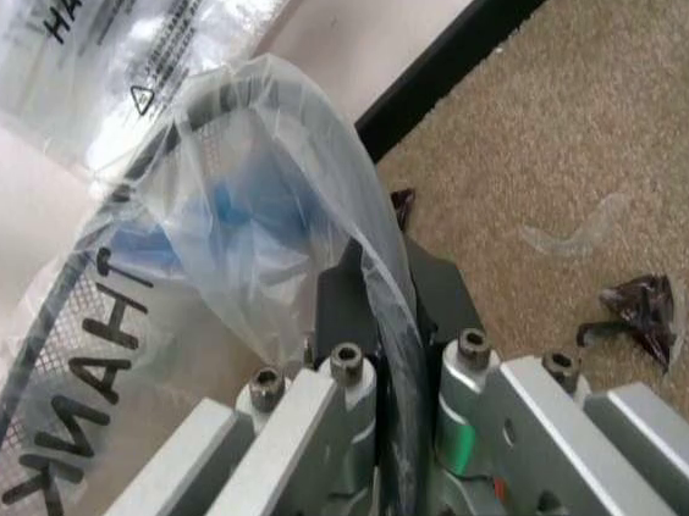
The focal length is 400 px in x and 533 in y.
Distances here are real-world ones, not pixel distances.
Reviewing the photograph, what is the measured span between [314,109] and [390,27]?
0.939 ft

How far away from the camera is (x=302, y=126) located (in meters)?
0.125

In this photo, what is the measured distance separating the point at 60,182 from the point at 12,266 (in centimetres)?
14.6

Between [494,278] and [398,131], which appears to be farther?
[398,131]

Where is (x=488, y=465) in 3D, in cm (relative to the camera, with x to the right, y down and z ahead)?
(3.3, 3.5, 9.1)

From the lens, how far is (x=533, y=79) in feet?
1.219

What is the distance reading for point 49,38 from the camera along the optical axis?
27.1 cm

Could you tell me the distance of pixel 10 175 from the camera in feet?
1.300

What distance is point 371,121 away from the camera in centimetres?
43.3

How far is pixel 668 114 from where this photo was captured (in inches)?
11.62

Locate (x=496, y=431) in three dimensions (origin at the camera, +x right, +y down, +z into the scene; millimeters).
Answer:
(32, 28, 85)

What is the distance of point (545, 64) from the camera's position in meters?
0.367

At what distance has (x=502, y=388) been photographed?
0.082m

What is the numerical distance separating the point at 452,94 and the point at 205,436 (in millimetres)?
411

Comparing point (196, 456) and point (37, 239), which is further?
point (37, 239)

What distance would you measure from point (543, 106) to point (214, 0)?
0.941ft

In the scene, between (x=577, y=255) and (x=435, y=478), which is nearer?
(x=435, y=478)
